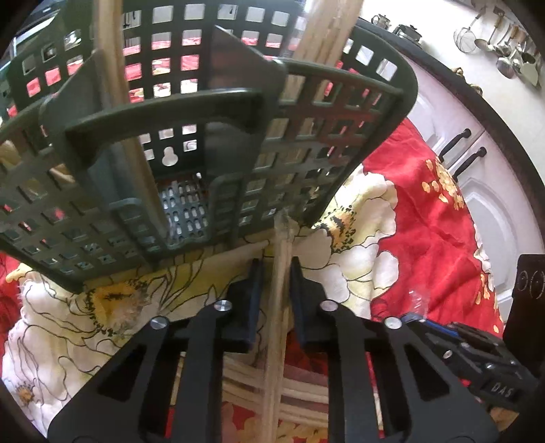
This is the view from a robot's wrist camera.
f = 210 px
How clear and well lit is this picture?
The scene is brightly lit and mostly clear, with some softness in places.
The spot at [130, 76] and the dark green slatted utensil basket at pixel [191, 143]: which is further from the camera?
spot at [130, 76]
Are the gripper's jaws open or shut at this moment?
Partly open
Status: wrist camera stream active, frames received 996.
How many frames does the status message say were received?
The status message says 996 frames were received.
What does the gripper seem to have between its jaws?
A thin, pale wooden stick
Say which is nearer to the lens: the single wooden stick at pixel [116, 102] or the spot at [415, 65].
single wooden stick at pixel [116, 102]
